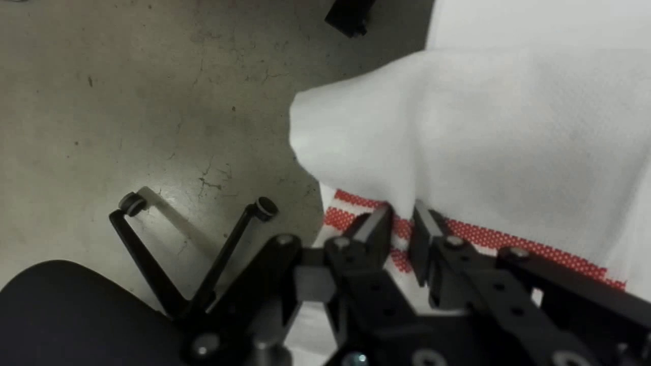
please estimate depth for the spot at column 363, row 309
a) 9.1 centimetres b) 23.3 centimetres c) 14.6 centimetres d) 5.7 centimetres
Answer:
a
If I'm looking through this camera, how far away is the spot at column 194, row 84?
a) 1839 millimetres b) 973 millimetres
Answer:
b
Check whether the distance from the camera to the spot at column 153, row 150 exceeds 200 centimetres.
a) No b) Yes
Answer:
a
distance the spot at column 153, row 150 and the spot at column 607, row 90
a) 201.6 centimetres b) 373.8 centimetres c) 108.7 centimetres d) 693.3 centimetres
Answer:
c
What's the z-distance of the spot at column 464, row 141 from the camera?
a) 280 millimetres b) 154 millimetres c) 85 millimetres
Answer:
b
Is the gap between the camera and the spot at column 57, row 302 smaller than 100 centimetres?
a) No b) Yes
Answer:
b
